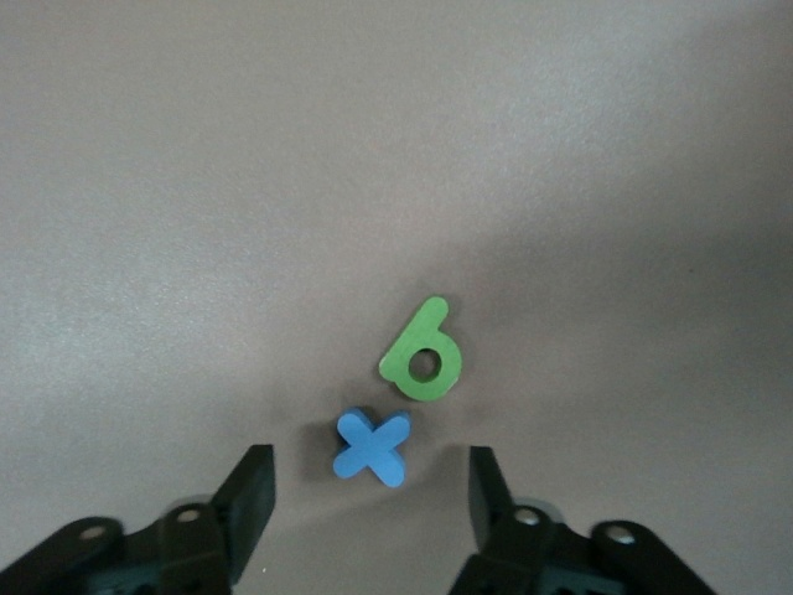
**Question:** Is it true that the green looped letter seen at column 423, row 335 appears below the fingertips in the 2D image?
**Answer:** No

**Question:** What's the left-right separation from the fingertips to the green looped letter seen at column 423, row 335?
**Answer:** Right by 1.8 centimetres

